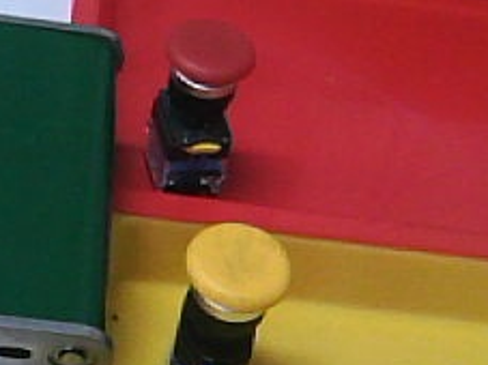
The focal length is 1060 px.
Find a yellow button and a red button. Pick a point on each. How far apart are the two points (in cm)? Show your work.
Yellow button: at (235, 263), depth ~ 36.4 cm
Red button: at (211, 52), depth ~ 43.4 cm
Difference in the image plane ~ 8.6 cm
Depth difference = 43.4 - 36.4 = 7.0 cm
Total distance = sqrt(difference in the image plane**2 + depth difference**2) = sqrt(8.6**2 + 7.0**2) = 11.1 cm
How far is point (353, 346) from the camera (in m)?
0.444
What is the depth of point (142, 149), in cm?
49.8
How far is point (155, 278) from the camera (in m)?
0.450
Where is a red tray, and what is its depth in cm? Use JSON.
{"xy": [461, 91], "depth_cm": 56.6}
